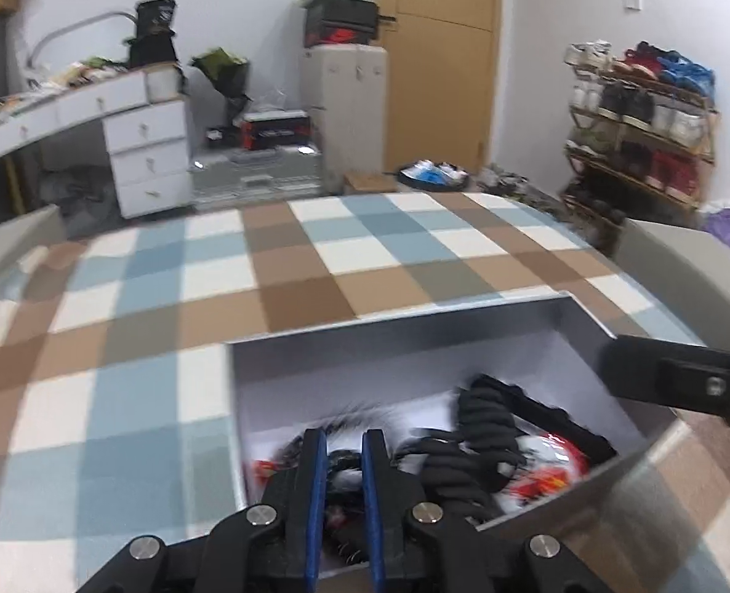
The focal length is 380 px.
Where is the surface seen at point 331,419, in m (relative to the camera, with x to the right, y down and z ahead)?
(-0.016, 0.060, 0.179)

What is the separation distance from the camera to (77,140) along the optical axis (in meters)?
1.387

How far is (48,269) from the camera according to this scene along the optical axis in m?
0.308

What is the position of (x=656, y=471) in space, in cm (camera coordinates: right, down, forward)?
(18.1, 9.7, 16.1)

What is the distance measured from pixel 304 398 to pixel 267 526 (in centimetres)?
10.5

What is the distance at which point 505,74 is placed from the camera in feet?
6.389

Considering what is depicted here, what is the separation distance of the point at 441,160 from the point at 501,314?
222.1cm

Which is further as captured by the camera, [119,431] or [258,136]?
[258,136]

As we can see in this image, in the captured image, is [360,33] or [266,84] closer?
[360,33]

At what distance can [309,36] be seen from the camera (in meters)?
1.455

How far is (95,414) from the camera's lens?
177 mm

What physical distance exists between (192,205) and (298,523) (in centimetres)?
162.2

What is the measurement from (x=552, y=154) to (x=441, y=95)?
0.705 meters

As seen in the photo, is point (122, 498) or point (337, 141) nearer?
point (122, 498)

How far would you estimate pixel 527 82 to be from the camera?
1.810 meters

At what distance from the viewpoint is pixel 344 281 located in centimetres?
31.0

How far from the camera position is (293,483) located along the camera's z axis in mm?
84

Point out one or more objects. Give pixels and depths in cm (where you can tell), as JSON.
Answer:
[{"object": "shoe rack", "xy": [644, 120]}, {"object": "checked cloth", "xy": [158, 323], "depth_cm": 25.3}, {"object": "black coiled hair tie", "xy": [484, 446]}, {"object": "round white-and-red badge", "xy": [546, 470], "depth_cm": 14.6}, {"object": "open grey box", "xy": [404, 329], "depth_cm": 16.9}, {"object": "wooden door", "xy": [435, 40], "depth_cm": 177.3}]
